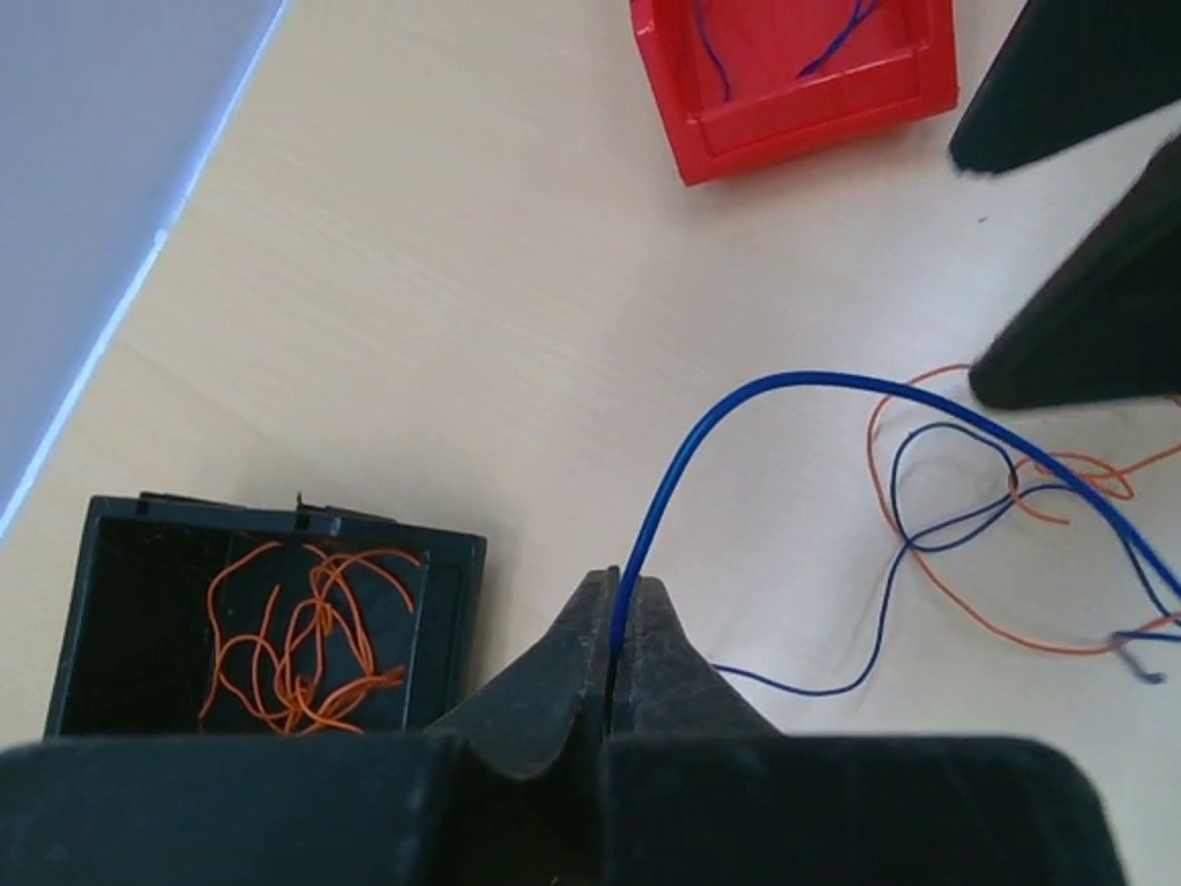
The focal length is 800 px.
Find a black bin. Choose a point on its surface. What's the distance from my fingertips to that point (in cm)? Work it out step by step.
Where the fingertips would meet: pixel (626, 587), depth ~ 14.9 cm
Black bin: pixel (451, 612), depth ~ 35.3 cm
Ahead = object depth - fingertip depth = 35.3 - 14.9 = 20.4 cm
Right of the fingertips ~ -8.6 cm
Down from the fingertips ~ 3.3 cm
Total distance = sqrt(ahead**2 + right**2 + down**2) = sqrt(20.4**2 + (-8.6)**2 + 3.3**2) = 22.4 cm
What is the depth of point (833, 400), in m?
0.35
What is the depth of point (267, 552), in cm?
42.1
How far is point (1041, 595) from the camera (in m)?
0.32
